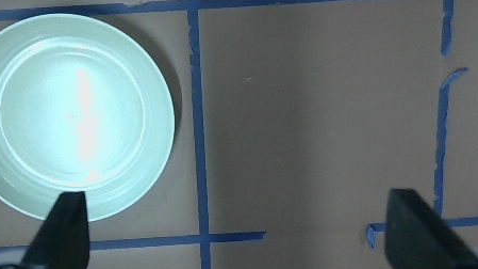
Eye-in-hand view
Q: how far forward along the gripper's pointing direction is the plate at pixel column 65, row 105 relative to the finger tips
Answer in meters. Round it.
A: 0.30 meters
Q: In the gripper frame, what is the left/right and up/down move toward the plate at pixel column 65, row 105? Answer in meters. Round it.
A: left: 0.15 meters, down: 0.05 meters
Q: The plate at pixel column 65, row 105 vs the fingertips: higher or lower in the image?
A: higher
